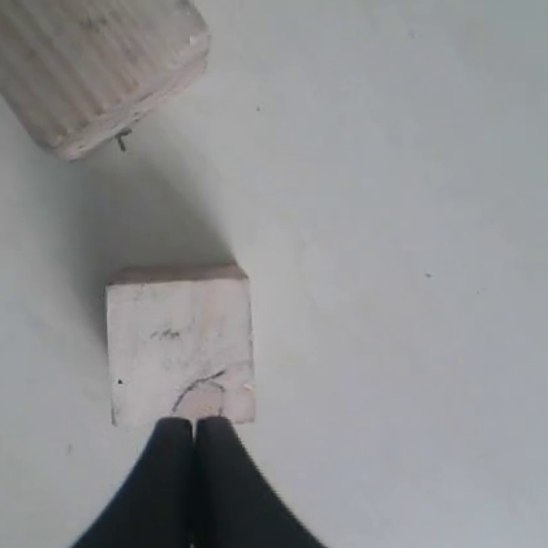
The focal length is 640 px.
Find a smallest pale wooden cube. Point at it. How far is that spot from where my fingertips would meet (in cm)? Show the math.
Where the fingertips would meet: pixel (187, 457), depth ≈ 12.0 cm
Smallest pale wooden cube: pixel (180, 322), depth ≈ 16.8 cm
Forward = object depth − fingertip depth = 16.8 − 12.0 = 4.8 cm
Right of the fingertips ≈ -0.2 cm
Down from the fingertips ≈ -2.3 cm
Distance = √(forward² + right² + down²) = √(4.8² + (-0.2)² + (-2.3)²) = 5.3 cm
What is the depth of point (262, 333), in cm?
20.9
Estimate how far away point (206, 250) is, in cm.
20.5
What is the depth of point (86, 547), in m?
0.08
